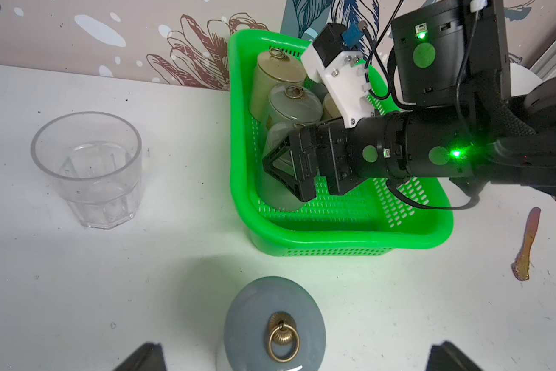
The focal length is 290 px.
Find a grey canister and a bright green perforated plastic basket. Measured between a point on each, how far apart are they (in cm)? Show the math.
Grey canister: pixel (273, 346), depth ~ 20.0 cm
Bright green perforated plastic basket: pixel (363, 222), depth ~ 42.0 cm
Gap across the image ~ 12.8 cm
Depth gap = 42.0 - 20.0 = 22.0 cm
Distance = sqrt(gap across the image**2 + depth gap**2) = sqrt(12.8**2 + 22.0**2) = 25.5 cm
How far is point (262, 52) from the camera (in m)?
0.473
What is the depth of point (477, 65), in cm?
19.1
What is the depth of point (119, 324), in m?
0.261
